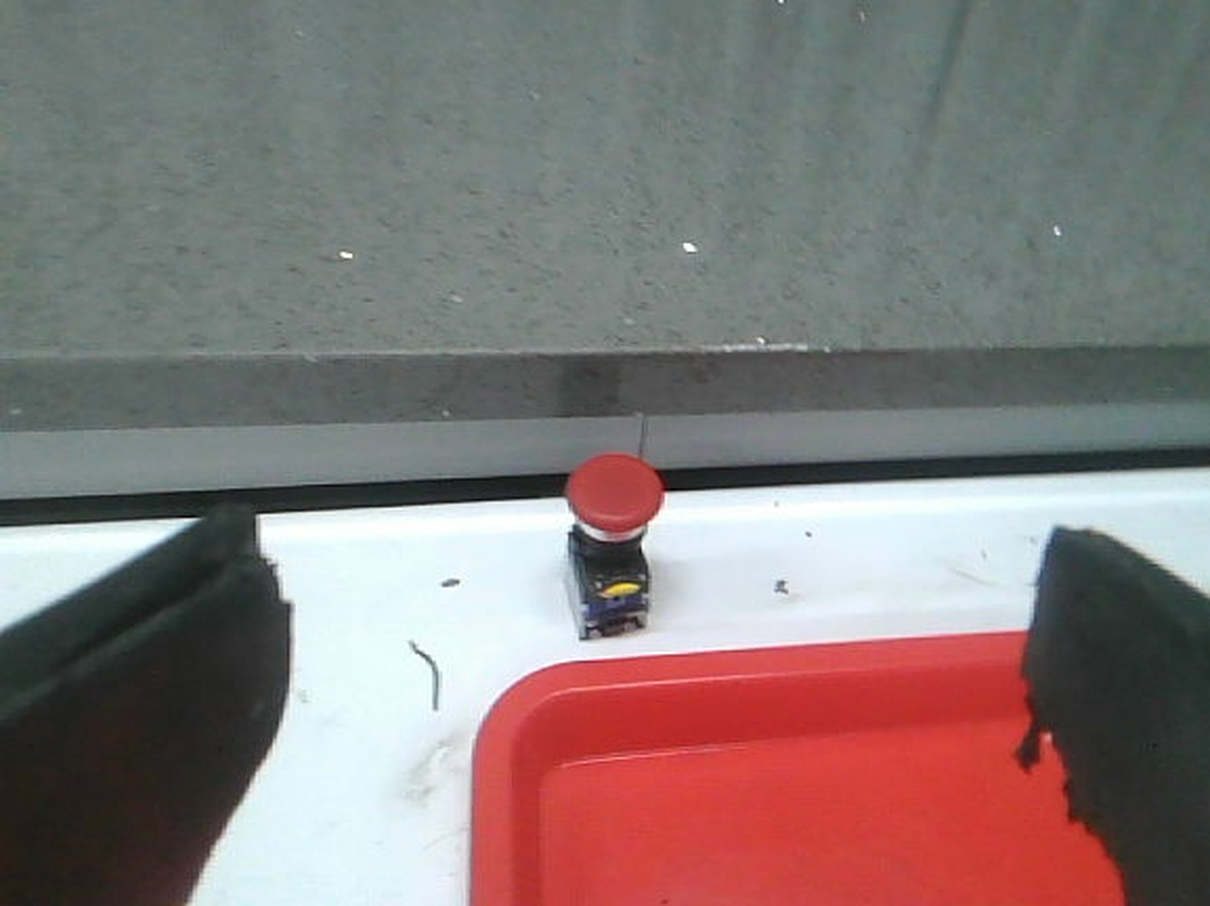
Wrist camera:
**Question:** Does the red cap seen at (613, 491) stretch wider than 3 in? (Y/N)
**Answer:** N

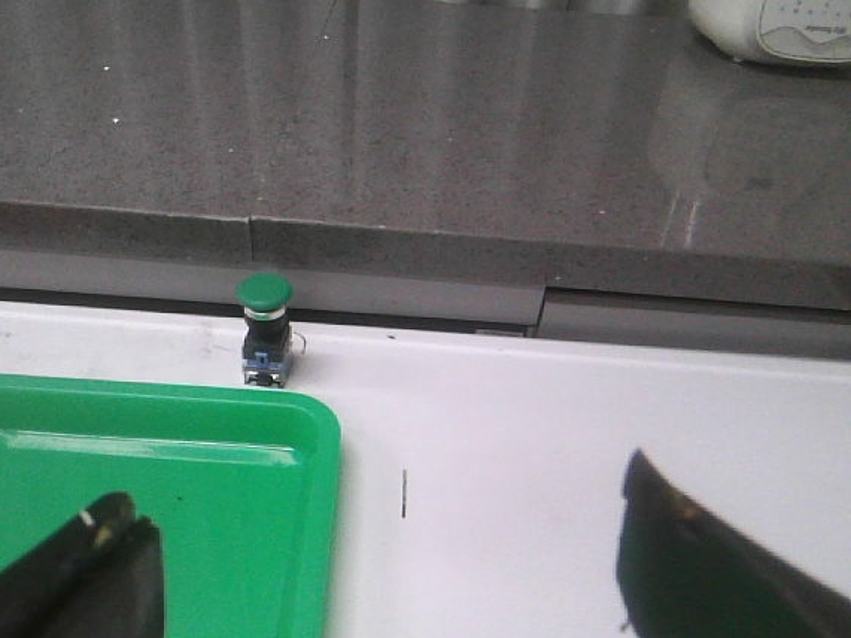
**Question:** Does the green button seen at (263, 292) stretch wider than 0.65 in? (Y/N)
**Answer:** Y

